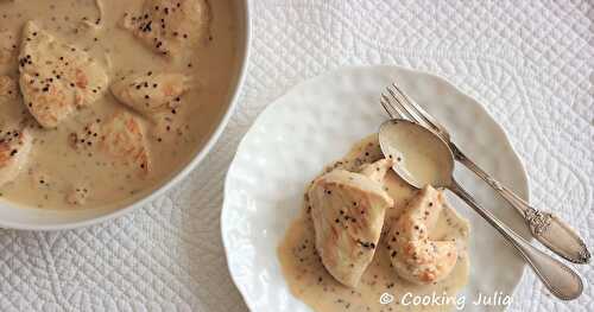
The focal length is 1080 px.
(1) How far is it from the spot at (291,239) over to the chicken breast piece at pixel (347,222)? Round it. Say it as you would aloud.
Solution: Five centimetres.
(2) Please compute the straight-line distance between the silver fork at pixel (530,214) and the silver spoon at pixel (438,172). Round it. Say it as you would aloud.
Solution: Eight centimetres.
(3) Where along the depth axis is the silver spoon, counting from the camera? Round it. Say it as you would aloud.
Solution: Eighty-five centimetres.
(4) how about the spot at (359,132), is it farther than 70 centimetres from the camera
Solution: Yes.
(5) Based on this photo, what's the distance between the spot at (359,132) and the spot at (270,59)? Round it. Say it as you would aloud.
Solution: Ten centimetres.
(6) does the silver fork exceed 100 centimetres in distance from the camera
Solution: No.
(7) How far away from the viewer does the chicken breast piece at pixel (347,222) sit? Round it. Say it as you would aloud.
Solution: Eighty-three centimetres.
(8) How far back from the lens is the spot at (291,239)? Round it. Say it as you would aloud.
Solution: Eighty-five centimetres.
